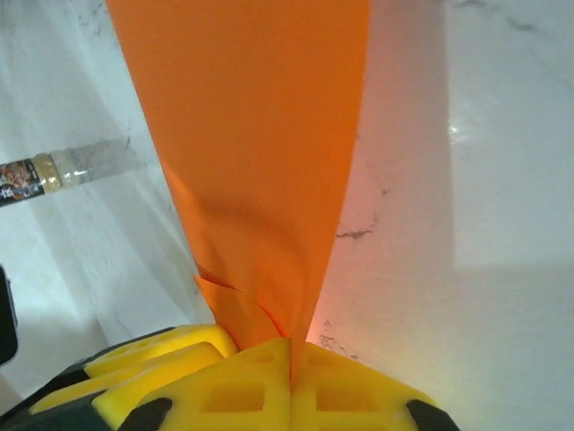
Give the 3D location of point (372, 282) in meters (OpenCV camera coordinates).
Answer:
(0.018, 0.014, 0.080)

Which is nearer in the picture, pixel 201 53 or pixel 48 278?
pixel 201 53

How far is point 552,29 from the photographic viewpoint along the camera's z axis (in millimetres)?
43

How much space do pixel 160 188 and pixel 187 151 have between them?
4.3 centimetres

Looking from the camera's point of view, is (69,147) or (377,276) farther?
(69,147)

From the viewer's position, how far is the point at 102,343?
617 millimetres

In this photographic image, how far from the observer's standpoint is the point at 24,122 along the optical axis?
0.422 metres

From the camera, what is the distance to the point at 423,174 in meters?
0.062

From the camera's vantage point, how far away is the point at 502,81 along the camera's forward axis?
4.8cm

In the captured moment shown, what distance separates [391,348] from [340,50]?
6.2 cm

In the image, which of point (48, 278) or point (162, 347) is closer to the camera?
point (162, 347)

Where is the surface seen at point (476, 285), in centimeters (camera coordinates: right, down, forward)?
(3.1, 1.2, 6.1)

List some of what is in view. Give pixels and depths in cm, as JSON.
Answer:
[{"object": "sheet", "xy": [251, 125], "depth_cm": 9.2}]

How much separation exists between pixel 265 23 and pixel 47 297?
0.646m

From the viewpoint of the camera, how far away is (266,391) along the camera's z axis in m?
0.067

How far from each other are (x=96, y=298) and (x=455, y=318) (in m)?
0.505

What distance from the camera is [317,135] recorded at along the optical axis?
0.077 meters

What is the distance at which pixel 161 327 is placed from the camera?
0.252m
